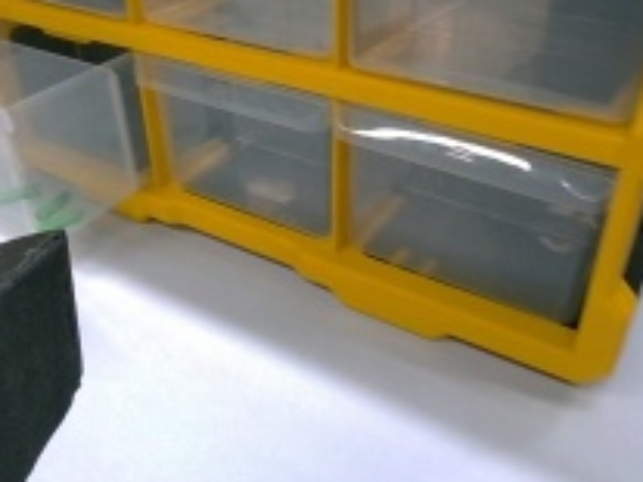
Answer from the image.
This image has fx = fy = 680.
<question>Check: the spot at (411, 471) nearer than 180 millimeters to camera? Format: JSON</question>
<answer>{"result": false}</answer>
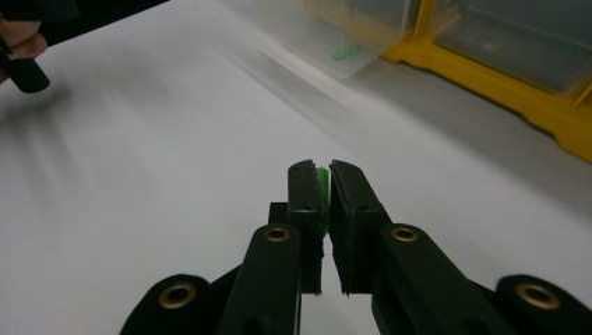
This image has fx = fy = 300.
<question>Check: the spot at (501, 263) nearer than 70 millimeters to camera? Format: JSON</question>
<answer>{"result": false}</answer>
